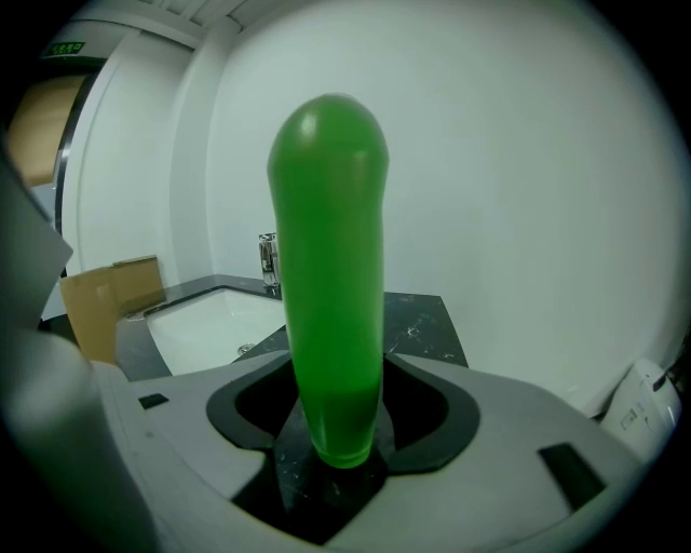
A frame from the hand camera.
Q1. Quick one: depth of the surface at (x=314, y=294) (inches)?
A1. 2.5 in.

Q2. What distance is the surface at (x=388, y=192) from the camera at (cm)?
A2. 40.0 cm.

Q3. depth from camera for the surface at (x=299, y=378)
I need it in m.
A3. 0.078 m.

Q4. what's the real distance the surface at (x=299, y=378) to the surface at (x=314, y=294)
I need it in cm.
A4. 5.2 cm.

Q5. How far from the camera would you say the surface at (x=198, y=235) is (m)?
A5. 0.681 m.

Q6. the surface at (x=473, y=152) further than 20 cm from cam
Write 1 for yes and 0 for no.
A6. 1

